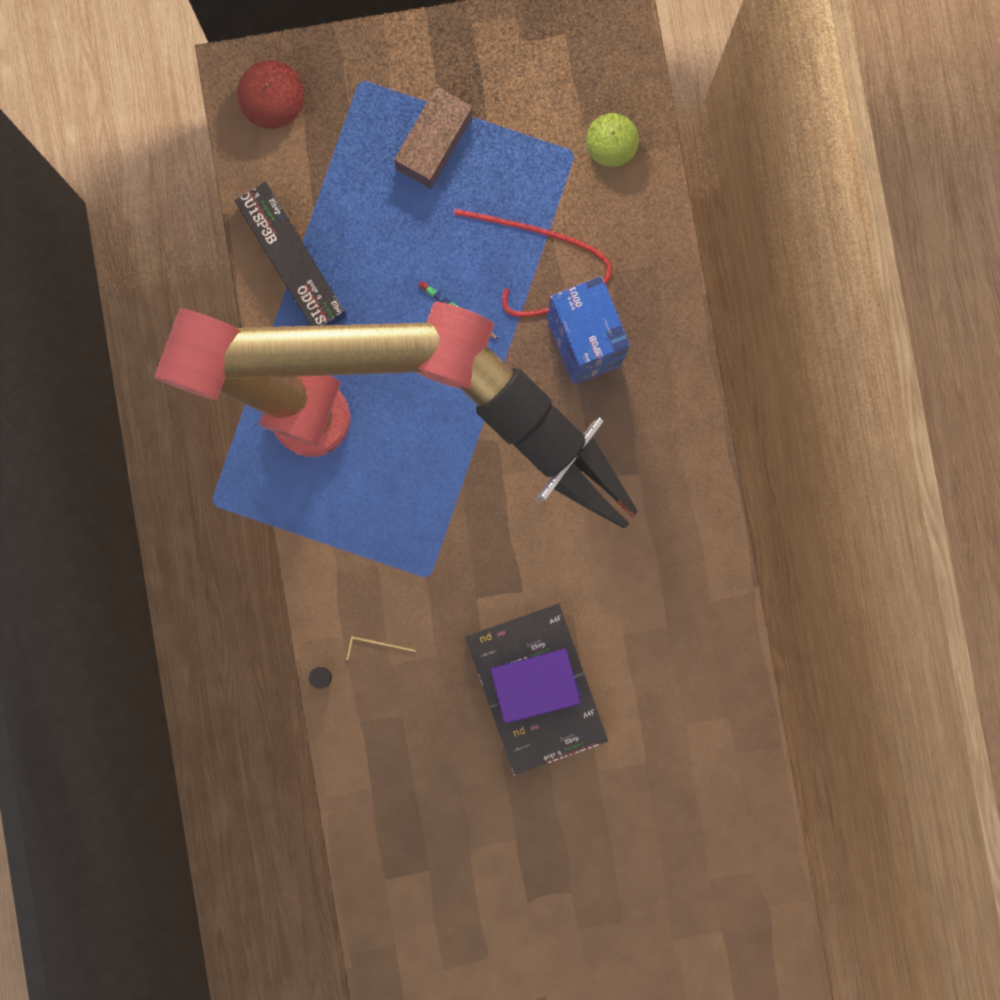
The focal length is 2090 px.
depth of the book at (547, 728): 2.55m.
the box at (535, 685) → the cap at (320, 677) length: 0.26m.
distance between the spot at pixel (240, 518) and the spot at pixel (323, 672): 0.85m.
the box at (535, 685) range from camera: 2.53m.
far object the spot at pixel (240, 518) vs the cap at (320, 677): The spot at pixel (240, 518).
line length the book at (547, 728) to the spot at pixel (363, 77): 0.85m.
